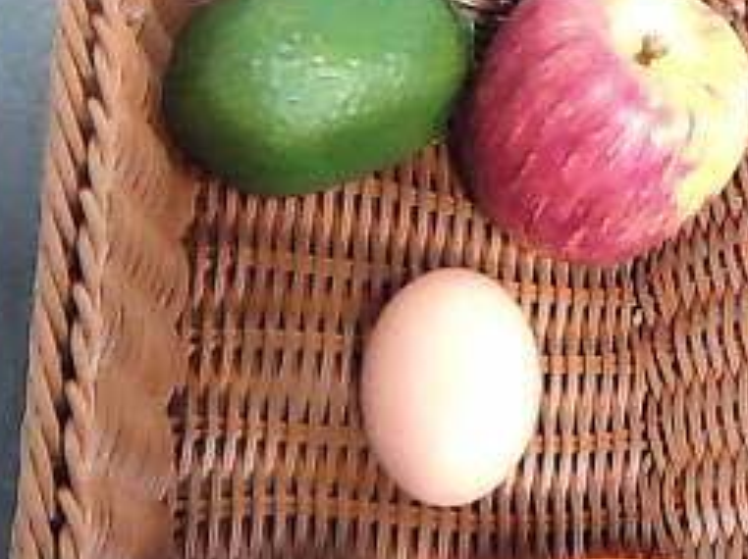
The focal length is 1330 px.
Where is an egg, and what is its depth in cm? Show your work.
Pixel: (454, 383)
Opposite edges: (452, 269), (452, 507)
Apparent size = 507 - 269 = 238 px
Physical size ≈ 5.8 cm
Distance from the camera = focal length * physical size / apparent size = 1330 * 5.8 / 238 = 32.4 cm
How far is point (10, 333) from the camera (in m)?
0.33
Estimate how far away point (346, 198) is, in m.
0.36
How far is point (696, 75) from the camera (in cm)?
32.7
